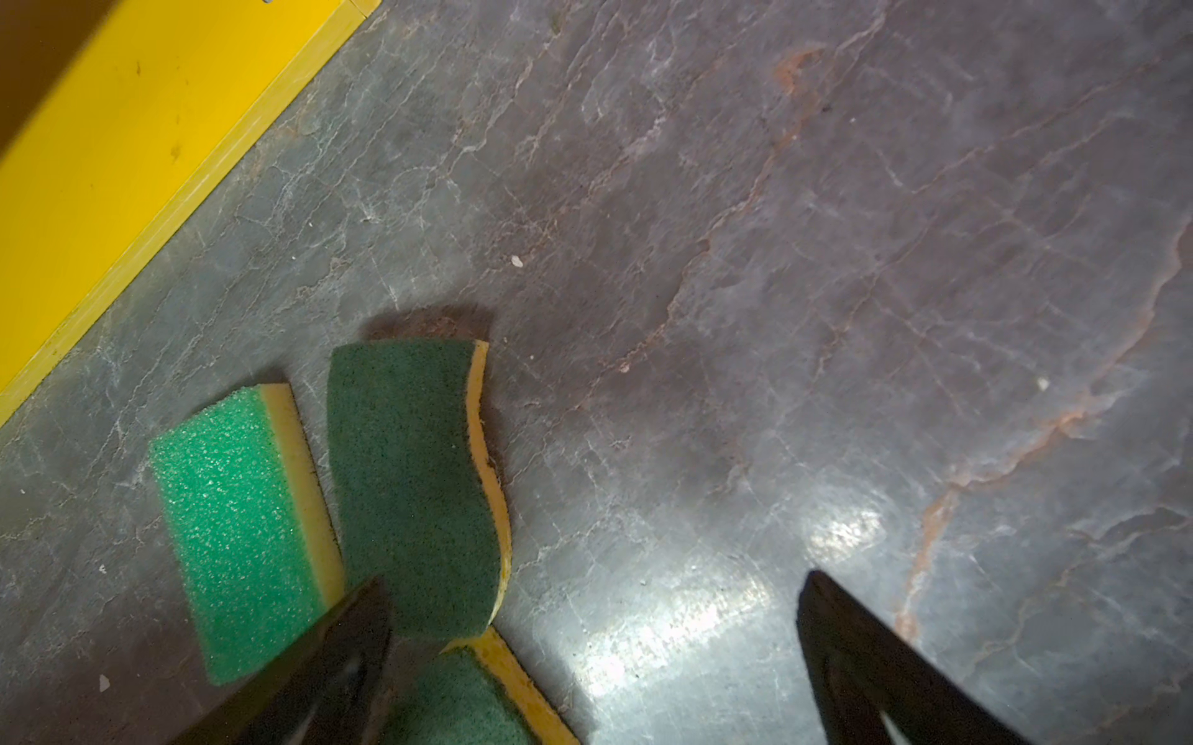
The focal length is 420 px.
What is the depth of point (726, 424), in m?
0.163
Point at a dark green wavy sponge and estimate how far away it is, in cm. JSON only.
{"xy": [424, 518], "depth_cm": 16.4}
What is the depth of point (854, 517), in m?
0.152
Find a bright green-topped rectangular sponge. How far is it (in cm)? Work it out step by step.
Location: (233, 469)
Edge pixels: (175, 551), (326, 510)
Size in pixels = sqrt((326 - 175)^2 + (551 - 510)^2) = 156 px
Actual size: about 7.3 cm
Distance from the camera = focal length * actual size / size in pixels = 420 * 7.3 / 156 = 19.7 cm
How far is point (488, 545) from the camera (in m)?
0.163
